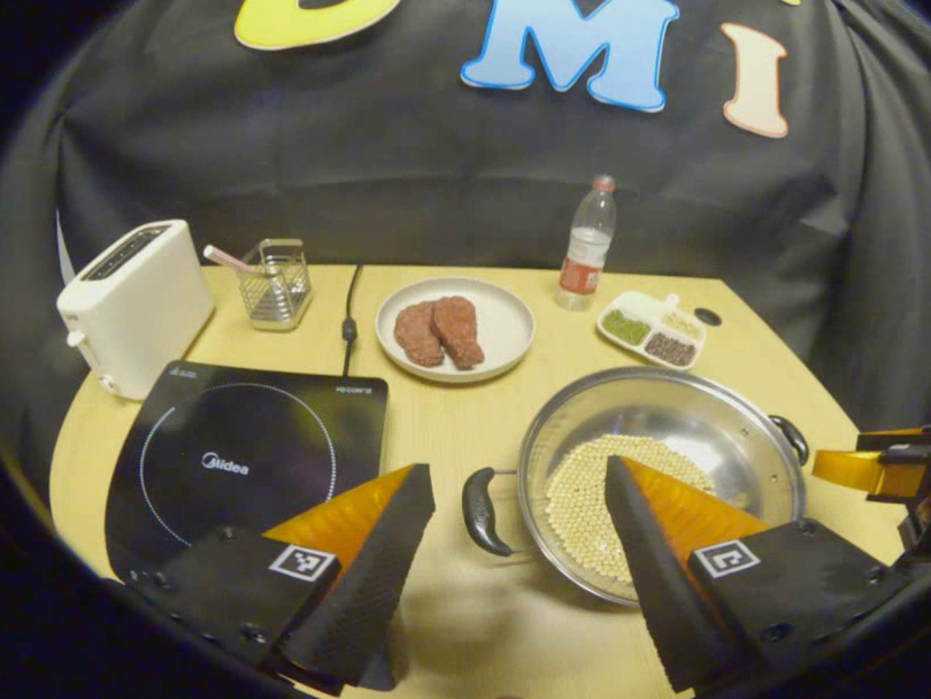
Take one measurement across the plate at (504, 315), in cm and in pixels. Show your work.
Physical size ≈ 21.0 cm
Edge pixels: (376, 330), (535, 330)
Size in pixels = 535 − 376 = 159 px
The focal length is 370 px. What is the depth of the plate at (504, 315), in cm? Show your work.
Distance from the camera = focal length × physical size ÷ size in pixels = 370 × 21.0 ÷ 159 = 48.9 cm
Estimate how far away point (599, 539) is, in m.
0.234
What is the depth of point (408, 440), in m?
0.337
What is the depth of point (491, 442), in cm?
35.0
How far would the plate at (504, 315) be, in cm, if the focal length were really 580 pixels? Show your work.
Distance from the camera = focal length × physical size ÷ size in pixels = 580 × 21.0 ÷ 159 = 76.6 cm
